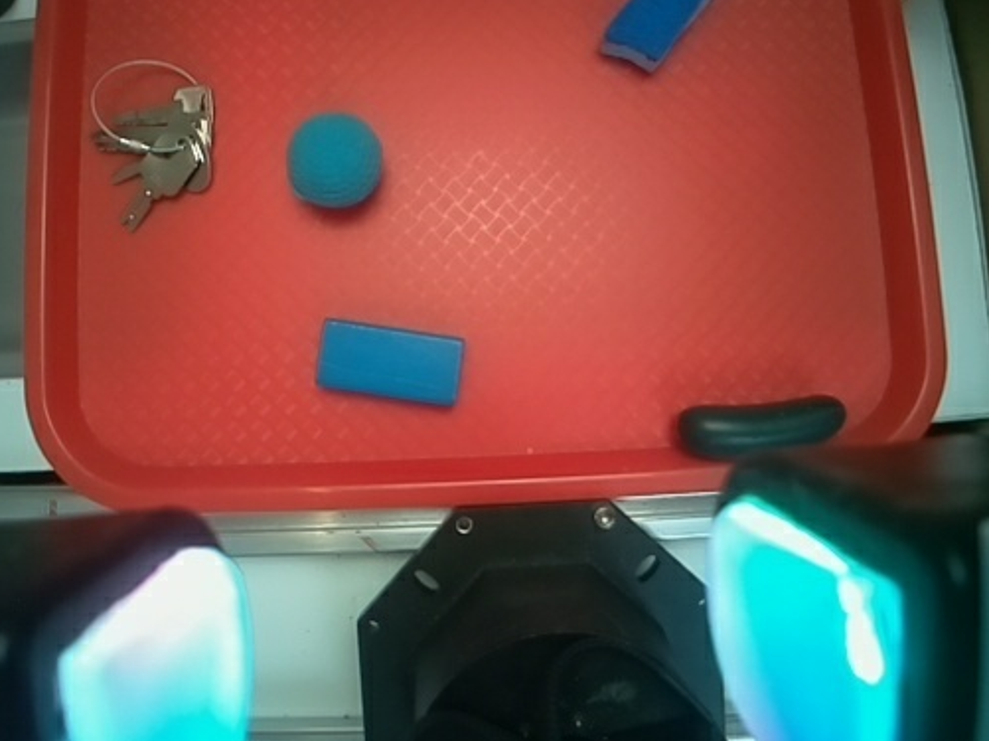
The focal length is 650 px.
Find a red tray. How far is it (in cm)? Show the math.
Location: (478, 471)
Endpoints: (29, 195), (921, 162)
Span in the image = √((921 − 29)² + (195 − 162)²) = 893 px
Actual span ≈ 40.1 cm
Depth = focal length × actual span / span in the image = 650 × 40.1 / 893 = 29.2 cm
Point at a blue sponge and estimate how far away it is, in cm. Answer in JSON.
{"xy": [668, 2], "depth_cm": 28.7}
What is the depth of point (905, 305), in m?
0.286
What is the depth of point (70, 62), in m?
0.294
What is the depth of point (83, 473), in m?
0.272
